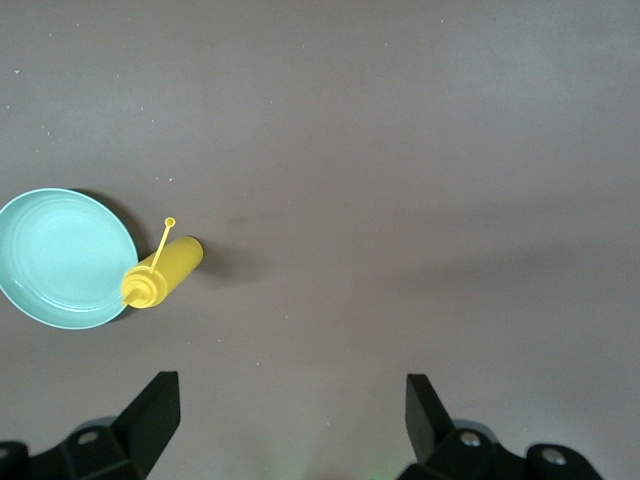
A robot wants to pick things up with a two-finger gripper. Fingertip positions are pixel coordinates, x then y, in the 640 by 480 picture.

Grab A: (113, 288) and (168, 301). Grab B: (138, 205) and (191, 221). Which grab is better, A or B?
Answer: A

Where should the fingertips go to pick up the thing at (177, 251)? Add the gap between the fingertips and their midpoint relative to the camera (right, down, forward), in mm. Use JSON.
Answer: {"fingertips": [[140, 317], [146, 237]], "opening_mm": 89, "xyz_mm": [-185, 38, 397]}

